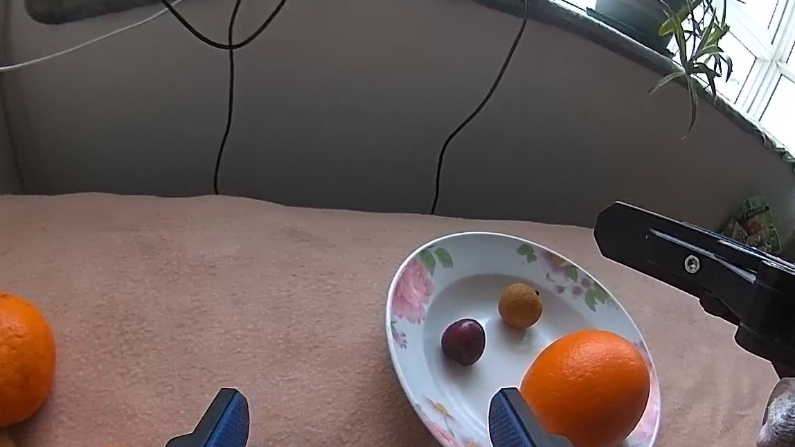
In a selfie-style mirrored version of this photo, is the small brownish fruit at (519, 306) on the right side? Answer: no
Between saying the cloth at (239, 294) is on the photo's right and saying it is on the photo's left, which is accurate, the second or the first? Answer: the second
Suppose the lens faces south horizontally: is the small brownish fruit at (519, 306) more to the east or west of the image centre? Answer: west
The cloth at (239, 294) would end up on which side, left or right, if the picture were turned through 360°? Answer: left
